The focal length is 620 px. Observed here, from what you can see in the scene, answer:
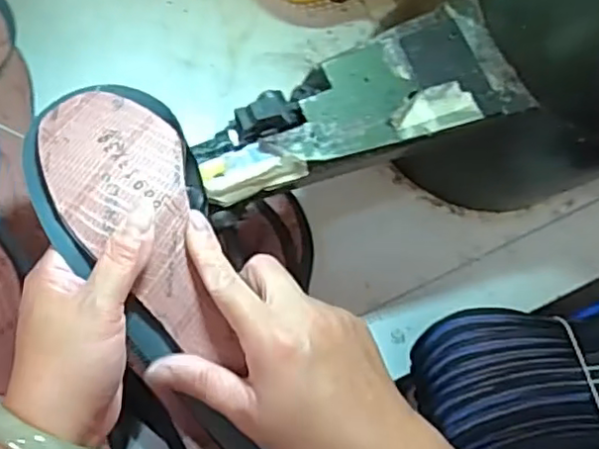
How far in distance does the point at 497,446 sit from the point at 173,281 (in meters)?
0.344

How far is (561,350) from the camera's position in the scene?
0.561m

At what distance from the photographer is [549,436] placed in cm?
54.4

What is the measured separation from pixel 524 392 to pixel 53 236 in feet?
1.352

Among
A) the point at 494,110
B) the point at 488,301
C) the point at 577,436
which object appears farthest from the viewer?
the point at 488,301

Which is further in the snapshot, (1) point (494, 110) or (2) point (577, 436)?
(2) point (577, 436)

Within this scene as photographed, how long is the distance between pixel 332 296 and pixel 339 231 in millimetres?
59

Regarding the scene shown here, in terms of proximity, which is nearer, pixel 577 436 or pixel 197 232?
pixel 197 232

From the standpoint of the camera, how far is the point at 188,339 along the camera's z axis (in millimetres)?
335

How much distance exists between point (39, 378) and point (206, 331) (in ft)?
0.307

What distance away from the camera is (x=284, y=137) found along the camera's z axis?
1.291 feet

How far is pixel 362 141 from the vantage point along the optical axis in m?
0.406

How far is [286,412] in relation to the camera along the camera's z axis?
30.3 cm

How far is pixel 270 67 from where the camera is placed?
603mm

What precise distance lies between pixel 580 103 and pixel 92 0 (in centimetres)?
41.9

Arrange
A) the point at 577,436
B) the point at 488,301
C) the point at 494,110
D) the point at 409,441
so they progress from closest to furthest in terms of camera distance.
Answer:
the point at 409,441
the point at 494,110
the point at 577,436
the point at 488,301

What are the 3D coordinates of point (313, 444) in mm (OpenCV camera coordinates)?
(4, 104, 303)

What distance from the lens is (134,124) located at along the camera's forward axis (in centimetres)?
35.2

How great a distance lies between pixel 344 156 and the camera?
40.6 cm

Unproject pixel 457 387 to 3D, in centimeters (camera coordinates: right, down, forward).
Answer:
(12.5, 13.5, 55.6)

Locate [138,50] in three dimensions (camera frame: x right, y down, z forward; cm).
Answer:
(-15.5, -16.5, 57.2)

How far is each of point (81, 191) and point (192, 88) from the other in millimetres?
276

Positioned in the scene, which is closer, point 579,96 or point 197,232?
point 197,232
